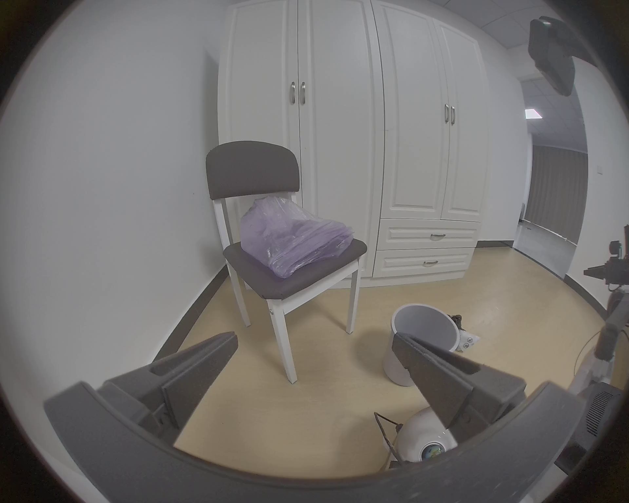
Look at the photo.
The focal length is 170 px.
I need to know: is the spot at pixel (242, 307) nearer the camera than the spot at pixel (448, 242) is? Return JSON.
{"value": true}

I need to know: is the spot at pixel (343, 305) nearer the camera than the spot at pixel (377, 169) is? Return JSON.
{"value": false}

I need to know: is the spot at pixel (327, 307) nearer the camera than the spot at pixel (274, 129) is? Return JSON.
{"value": false}

Depth reading at the spot at pixel (350, 390)? Measure in cm. Return JSON.
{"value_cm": 48.7}

Say how far the spot at pixel (448, 242) is from the spot at pixel (327, 307). Measure in cm. Return JSON.
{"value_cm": 87.1}

